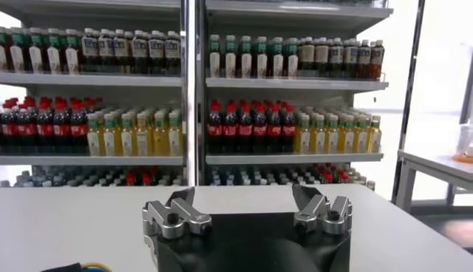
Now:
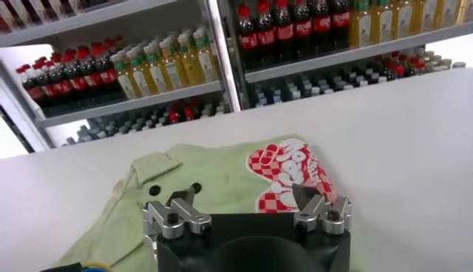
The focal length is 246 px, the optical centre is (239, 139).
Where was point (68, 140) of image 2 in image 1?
[2, 182]
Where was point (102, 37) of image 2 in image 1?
[82, 95]
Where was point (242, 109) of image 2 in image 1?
[197, 185]
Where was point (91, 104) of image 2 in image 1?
[48, 152]
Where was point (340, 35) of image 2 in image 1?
[287, 142]
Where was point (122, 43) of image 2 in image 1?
[101, 105]
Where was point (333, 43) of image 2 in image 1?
[281, 147]
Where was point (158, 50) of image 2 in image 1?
[134, 119]
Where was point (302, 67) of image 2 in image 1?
[255, 160]
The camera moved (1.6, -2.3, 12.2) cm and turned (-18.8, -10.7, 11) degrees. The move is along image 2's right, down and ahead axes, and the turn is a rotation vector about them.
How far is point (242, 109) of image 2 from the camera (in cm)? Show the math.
Same point in image 1: (197, 185)
Lens distortion: small
Corrected for the turn = (197, 185) rotated by (18.8, 10.7, -11) degrees = (245, 106)
Shift in x = 245 − 242 = 3 px, too small to triangulate
Depth ≈ 96.7 cm
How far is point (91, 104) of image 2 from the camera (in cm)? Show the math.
Same point in image 1: (48, 152)
Lens distortion: small
Corrected for the turn = (48, 152) rotated by (18.8, 10.7, -11) degrees = (109, 102)
Shift in x = 109 − 91 = 18 px
Pixels from centre = 109 − 239 = -130 px
Depth = (focal length × move right − pixels from centre × move ahead) / shift = (246 × 1.6 − (-130) × 12.2) / 18 = (393.6 − (-1586)) / 18 = 1979.6 / 18 = 110.0 cm
